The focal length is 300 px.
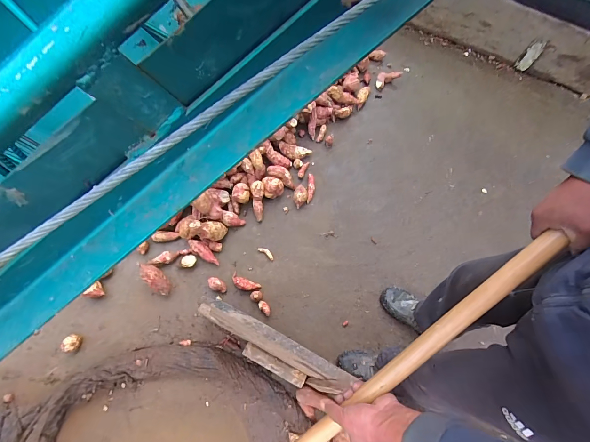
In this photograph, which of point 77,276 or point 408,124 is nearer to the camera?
point 77,276

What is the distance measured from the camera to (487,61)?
1853 mm

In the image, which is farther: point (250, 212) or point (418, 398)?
point (250, 212)

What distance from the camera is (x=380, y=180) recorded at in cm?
154.6

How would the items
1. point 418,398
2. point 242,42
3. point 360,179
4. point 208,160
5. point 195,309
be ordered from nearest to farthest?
point 242,42 → point 208,160 → point 418,398 → point 195,309 → point 360,179

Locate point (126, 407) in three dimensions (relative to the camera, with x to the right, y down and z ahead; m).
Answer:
(-0.603, 0.671, 1.105)

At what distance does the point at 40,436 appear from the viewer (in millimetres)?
1047

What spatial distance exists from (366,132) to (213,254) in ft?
3.372

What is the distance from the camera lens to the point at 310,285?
4.182 ft

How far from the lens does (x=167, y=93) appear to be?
198 mm

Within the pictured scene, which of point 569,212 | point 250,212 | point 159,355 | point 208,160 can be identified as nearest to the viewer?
point 208,160

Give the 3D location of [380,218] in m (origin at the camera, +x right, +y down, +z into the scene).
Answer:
(0.422, -0.012, 1.447)

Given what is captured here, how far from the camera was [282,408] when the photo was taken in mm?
1064

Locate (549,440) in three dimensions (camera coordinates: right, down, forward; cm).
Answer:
(39.5, 34.0, 45.3)

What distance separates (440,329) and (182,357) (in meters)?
0.960

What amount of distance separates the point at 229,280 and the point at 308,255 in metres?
0.355

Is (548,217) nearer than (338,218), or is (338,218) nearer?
(548,217)

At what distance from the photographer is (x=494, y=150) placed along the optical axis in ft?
5.221

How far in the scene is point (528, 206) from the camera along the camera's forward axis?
141.0 cm

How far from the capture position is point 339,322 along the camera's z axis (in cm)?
121.7

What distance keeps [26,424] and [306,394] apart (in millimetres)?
953

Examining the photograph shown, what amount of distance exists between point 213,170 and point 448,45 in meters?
2.167

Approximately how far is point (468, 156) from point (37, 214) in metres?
1.806
